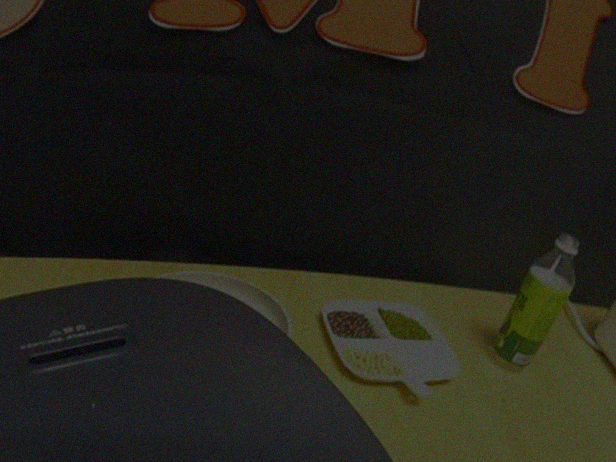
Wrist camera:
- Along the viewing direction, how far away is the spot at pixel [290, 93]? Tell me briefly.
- Maybe 0.641 m.
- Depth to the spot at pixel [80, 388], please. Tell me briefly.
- Looks like 0.164 m.
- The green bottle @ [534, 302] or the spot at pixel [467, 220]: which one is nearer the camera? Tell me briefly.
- Should be the green bottle @ [534, 302].
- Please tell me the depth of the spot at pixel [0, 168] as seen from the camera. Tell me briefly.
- It's 0.639 m away.
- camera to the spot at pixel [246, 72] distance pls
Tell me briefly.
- Looks like 0.619 m.
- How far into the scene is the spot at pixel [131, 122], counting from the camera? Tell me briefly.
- Depth: 0.634 m.
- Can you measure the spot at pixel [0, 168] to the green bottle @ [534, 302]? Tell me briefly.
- Just about 0.772 m.
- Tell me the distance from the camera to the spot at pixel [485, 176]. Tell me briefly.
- Roughly 0.727 m from the viewpoint.
